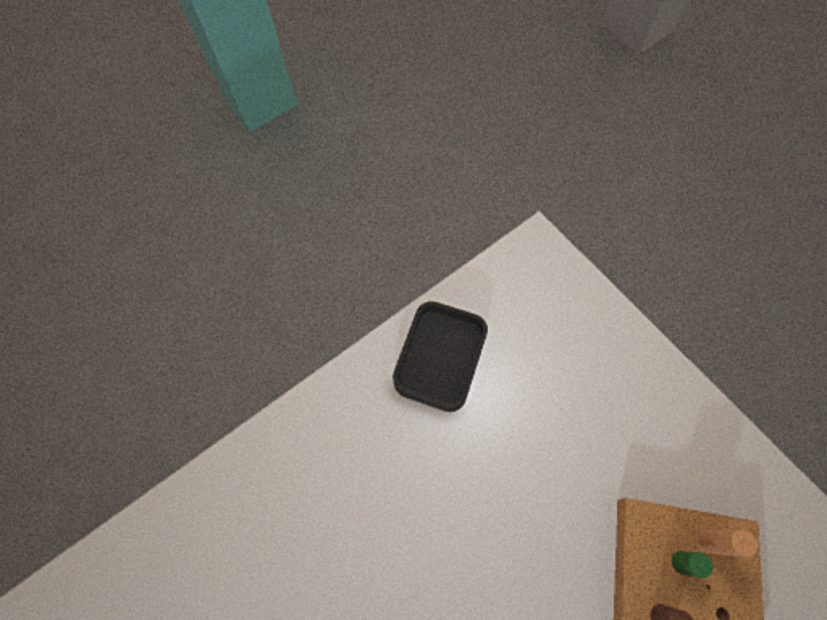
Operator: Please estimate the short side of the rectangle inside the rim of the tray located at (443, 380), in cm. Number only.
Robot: 7.2
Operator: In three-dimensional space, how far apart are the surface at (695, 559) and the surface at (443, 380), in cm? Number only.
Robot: 27.9
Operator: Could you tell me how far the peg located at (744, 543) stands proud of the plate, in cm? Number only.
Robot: 5.9
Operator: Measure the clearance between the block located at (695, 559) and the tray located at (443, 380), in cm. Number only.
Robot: 17.8
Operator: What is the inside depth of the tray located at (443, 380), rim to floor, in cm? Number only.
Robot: 1.9
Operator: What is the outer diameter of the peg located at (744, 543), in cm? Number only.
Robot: 2.1
